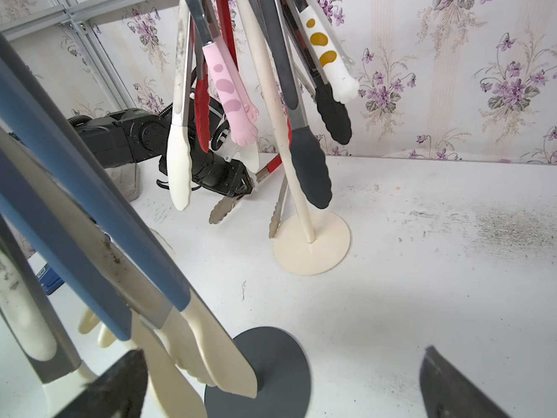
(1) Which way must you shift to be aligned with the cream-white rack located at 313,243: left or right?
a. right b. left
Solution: a
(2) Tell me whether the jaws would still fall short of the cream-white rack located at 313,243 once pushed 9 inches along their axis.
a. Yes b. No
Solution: a
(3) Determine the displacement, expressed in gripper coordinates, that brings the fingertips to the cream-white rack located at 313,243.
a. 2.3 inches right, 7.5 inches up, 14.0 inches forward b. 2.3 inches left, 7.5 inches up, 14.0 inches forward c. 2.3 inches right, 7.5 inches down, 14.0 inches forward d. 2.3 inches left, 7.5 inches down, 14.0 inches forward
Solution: c
